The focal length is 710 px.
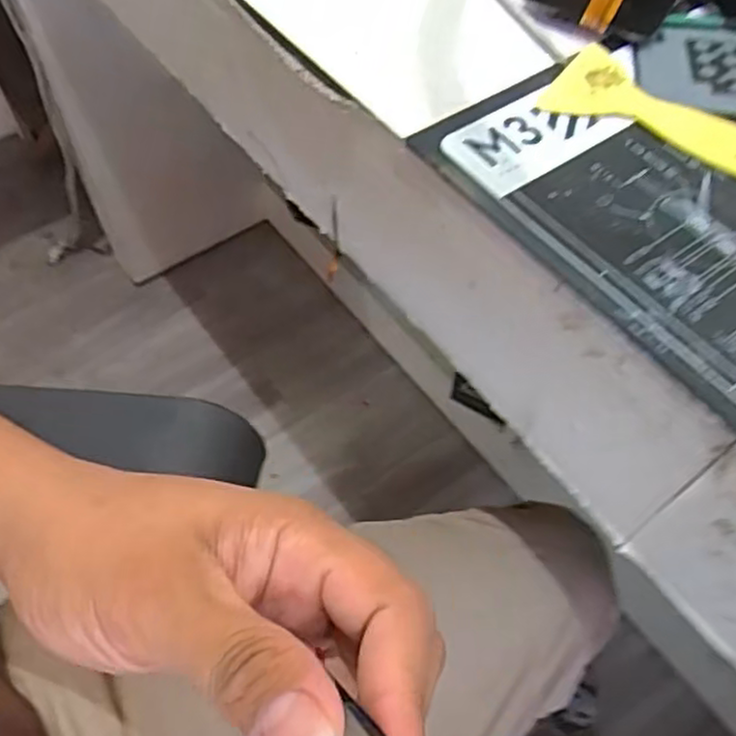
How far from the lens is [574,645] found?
1.449ft

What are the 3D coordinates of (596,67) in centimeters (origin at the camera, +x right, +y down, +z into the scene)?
(11.1, -14.6, 34.8)

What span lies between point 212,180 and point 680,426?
104.2 centimetres

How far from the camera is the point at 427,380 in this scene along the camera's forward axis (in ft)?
3.61

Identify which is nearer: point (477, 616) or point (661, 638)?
point (477, 616)

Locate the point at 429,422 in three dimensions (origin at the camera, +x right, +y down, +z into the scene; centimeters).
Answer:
(9.9, 8.8, 113.5)

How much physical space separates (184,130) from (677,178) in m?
0.92

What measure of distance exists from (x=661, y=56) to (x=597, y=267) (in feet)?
0.49

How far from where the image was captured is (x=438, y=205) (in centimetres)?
32.6

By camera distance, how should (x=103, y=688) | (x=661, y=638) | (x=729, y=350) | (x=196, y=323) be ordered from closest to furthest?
(x=729, y=350) < (x=103, y=688) < (x=661, y=638) < (x=196, y=323)

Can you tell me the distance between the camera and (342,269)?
1171 mm

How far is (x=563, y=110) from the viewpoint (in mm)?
333

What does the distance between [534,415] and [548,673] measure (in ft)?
0.60

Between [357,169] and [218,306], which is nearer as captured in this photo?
[357,169]

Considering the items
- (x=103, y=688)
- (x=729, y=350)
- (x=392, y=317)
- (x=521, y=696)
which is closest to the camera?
(x=729, y=350)

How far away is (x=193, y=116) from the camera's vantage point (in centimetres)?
106.3

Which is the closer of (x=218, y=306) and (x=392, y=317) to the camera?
(x=392, y=317)

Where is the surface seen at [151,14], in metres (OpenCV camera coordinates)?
(-0.149, -0.244, 0.503)

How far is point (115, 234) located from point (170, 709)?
1.05 meters

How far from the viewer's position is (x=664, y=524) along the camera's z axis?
0.988 feet

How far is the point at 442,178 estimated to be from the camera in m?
0.32

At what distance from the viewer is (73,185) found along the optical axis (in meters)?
1.22

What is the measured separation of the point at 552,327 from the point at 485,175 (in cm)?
7.2
